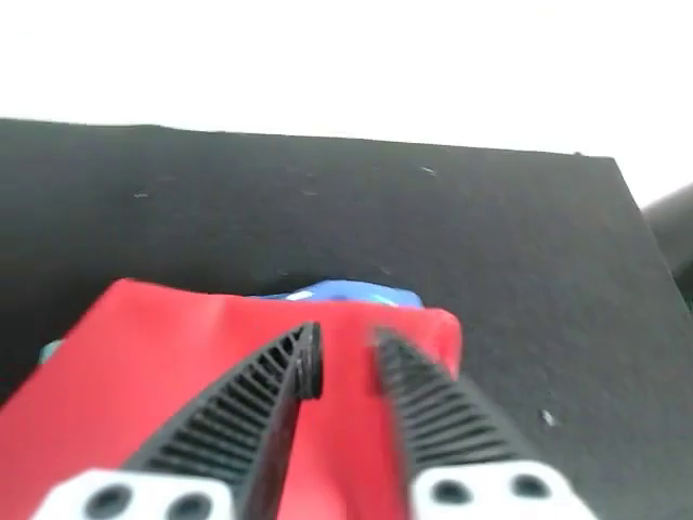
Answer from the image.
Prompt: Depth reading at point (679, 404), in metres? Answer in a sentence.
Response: Looking through the camera, point (679, 404) is about 0.337 metres away.

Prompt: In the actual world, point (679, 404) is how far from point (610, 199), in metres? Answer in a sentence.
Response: The distance of point (679, 404) from point (610, 199) is about 0.165 metres.

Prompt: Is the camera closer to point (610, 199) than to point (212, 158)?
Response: no

